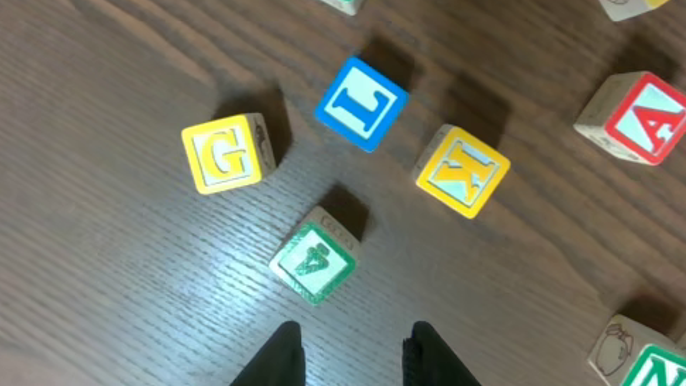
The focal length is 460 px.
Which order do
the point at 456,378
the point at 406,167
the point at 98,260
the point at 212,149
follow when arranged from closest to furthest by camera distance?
the point at 456,378 → the point at 212,149 → the point at 406,167 → the point at 98,260

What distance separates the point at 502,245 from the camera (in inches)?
9.07

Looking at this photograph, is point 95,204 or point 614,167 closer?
point 614,167

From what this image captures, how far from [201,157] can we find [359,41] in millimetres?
91

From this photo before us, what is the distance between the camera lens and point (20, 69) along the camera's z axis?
23.0 centimetres

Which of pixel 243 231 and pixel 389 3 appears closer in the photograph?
pixel 389 3

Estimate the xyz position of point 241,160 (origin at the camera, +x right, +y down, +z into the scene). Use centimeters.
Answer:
(-4.4, -1.4, 20.0)

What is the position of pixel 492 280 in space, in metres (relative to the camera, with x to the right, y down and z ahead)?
(0.077, 0.045, 0.234)

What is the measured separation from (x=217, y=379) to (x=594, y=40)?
25.9 cm

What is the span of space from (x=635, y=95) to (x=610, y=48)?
0.037 m

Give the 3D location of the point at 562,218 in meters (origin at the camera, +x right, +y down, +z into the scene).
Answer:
(0.109, 0.013, 0.226)

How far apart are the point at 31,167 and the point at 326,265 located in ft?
0.539

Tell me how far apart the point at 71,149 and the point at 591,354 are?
0.949 feet

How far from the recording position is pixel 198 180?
20.3 cm

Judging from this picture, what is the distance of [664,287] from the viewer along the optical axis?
9.00 inches

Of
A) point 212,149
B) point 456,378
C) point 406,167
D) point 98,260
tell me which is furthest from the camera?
point 98,260

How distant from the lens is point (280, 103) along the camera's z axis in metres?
0.225

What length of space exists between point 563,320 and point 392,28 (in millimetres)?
171

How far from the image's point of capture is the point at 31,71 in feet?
0.755

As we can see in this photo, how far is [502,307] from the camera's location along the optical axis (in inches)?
9.31

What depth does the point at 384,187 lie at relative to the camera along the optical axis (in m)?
0.229

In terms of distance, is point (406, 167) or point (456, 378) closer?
point (456, 378)

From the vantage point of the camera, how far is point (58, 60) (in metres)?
0.228
